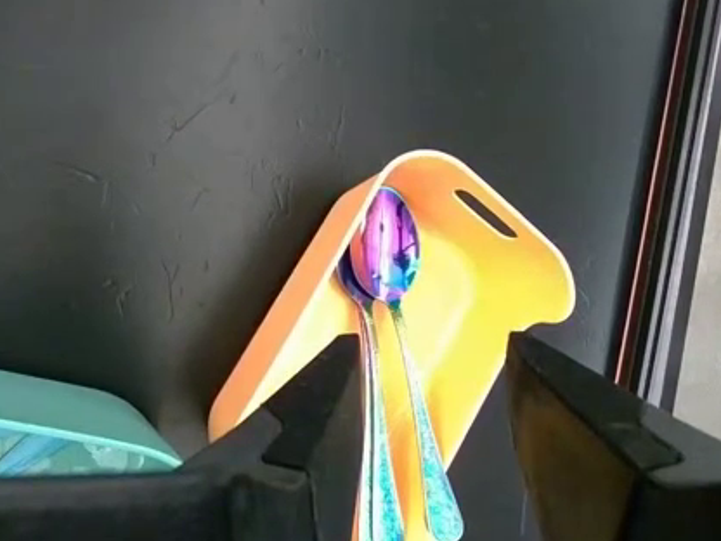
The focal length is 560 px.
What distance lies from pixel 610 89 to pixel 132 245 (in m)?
0.37

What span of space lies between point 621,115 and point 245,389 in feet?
1.17

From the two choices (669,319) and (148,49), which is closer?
(148,49)

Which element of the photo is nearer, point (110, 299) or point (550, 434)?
point (550, 434)

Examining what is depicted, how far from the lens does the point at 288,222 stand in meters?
0.34

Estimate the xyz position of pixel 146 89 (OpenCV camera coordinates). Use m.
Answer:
(-0.111, -0.094, 0.299)

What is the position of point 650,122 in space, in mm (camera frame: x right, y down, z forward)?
(239, -122, 457)

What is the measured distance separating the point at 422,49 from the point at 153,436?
27.7cm

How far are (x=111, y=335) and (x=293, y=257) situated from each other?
0.11 m

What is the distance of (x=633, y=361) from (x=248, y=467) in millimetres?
464

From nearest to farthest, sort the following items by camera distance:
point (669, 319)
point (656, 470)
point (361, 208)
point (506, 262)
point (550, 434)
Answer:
point (656, 470) < point (550, 434) < point (361, 208) < point (506, 262) < point (669, 319)

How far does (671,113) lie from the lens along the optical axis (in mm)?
457

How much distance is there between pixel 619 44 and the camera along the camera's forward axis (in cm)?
43.6

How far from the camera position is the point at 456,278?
38.0 cm

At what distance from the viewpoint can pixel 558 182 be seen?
422 mm

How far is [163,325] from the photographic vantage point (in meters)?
0.31

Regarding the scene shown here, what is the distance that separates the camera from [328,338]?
35.0 centimetres

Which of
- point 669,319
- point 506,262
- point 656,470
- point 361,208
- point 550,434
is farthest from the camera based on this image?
point 669,319

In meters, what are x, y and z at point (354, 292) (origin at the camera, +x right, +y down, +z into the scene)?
(-0.003, 0.013, 0.349)

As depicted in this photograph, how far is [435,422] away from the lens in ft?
1.17

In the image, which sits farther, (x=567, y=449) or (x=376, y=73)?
(x=376, y=73)

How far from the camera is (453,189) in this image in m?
0.31

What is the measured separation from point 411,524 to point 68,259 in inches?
9.57
